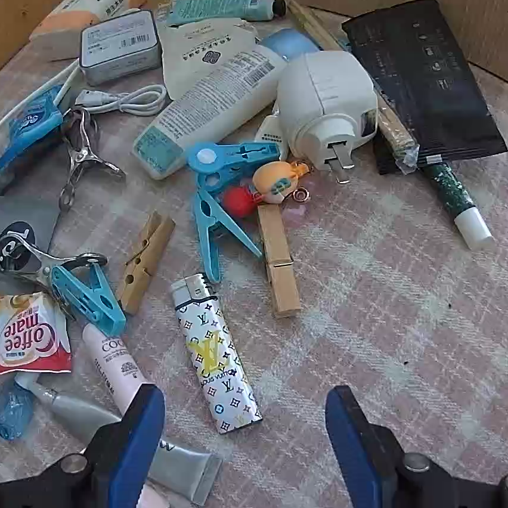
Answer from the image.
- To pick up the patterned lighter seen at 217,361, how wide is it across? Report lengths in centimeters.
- about 2.3 centimeters
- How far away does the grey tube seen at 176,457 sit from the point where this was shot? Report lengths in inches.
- about 6.6 inches
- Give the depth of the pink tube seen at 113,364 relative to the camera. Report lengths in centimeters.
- about 17.4 centimeters
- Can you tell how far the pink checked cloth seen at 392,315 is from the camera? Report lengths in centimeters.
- about 17.4 centimeters
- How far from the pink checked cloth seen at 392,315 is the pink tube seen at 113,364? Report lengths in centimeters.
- about 14.1 centimeters
